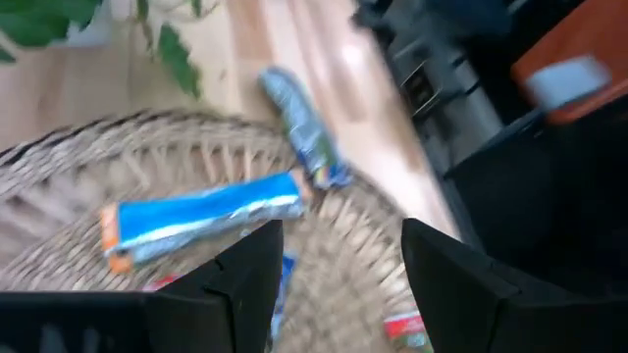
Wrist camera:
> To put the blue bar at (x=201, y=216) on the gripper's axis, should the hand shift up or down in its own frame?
down
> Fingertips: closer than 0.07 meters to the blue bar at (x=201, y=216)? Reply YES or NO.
NO
